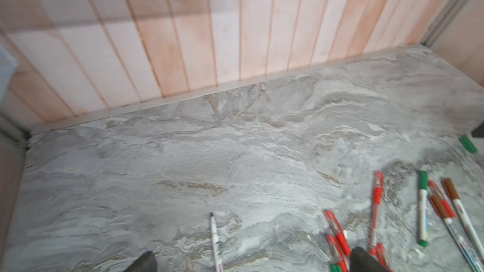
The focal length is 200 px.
[request] Find the gripper-frame vertical offset from the pointing axis to the marker at (x=219, y=266). Measure in cm.
[reply] Down 17.7 cm.
[request] Sideways distance, fingertips to the marker at (x=219, y=266)? Measure in cm.
[reply] Left 4.7 cm.
[request] Still short of the marker at (x=219, y=266) after the jaws advance 20 cm straight ahead?
[reply] No.
